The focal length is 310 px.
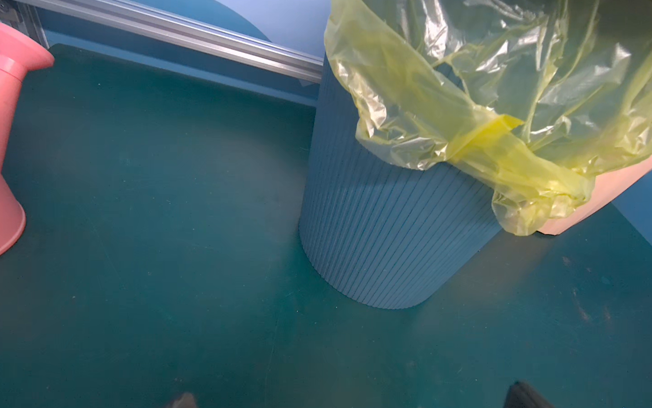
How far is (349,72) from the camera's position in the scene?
18.4 cm

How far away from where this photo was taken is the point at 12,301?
0.247m

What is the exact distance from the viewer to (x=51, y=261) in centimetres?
27.5

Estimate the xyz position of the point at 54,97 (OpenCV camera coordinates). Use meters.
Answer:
(-0.337, -0.123, 0.416)

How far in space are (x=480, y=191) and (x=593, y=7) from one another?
106 mm

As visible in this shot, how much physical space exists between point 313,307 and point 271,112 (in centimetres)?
33.5

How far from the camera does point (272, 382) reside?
0.816 feet

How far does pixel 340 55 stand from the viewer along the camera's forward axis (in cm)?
18.5

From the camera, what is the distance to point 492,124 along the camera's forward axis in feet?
0.473

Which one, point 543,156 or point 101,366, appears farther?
point 101,366

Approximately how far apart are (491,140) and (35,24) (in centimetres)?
63.1

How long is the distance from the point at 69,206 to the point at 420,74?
13.47 inches

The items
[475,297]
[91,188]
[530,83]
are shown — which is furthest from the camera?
[475,297]

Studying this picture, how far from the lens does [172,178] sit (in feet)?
1.218

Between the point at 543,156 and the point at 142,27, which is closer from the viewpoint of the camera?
the point at 543,156

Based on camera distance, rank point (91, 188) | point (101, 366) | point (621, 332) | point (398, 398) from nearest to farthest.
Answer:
point (101, 366) → point (398, 398) → point (91, 188) → point (621, 332)

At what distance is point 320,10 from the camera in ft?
1.618

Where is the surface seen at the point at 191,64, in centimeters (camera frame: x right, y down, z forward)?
(-21.6, -20.8, 52.9)

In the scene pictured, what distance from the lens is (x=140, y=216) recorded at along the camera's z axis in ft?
1.074

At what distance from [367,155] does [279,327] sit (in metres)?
0.169

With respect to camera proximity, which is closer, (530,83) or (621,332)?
(530,83)

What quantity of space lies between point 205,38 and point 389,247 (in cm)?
40.6

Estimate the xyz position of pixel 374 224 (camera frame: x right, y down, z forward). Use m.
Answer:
(0.041, 0.017, 0.248)
